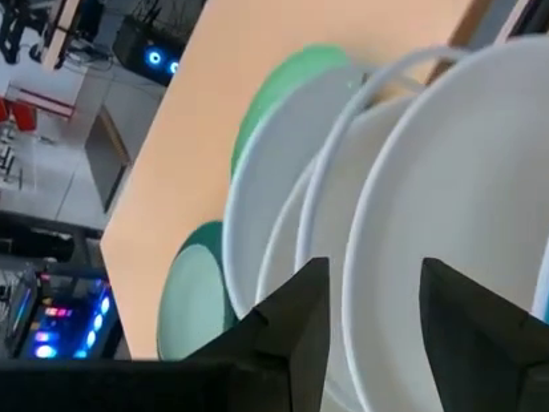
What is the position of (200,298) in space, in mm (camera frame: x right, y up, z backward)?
(-99, -126, -601)

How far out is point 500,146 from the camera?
17.8 centimetres

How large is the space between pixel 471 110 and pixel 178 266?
55.7cm

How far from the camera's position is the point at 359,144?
188mm

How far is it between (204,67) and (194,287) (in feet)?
1.630

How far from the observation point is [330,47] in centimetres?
52.5

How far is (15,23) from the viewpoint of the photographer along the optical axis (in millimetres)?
2662

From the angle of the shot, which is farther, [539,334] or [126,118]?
[126,118]

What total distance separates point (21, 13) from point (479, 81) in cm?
306.5

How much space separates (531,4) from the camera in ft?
1.136

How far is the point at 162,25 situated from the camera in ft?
9.204

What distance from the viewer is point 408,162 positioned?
0.559 ft

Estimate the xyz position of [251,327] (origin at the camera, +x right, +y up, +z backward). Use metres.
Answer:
(-0.003, -0.020, -0.072)

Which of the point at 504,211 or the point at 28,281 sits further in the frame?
the point at 28,281

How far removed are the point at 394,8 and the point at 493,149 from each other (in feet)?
1.256

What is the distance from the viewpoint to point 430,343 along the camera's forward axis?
0.311 ft

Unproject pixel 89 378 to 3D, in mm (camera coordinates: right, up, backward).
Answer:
(-15, -14, -37)

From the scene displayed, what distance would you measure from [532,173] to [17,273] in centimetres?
314.6

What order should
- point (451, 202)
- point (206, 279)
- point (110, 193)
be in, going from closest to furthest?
point (451, 202) → point (206, 279) → point (110, 193)

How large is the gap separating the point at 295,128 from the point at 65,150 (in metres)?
4.838

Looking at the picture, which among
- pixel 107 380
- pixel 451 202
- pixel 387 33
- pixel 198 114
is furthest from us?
pixel 198 114

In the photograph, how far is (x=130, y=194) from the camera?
1.092 metres

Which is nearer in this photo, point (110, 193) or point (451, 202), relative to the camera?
point (451, 202)
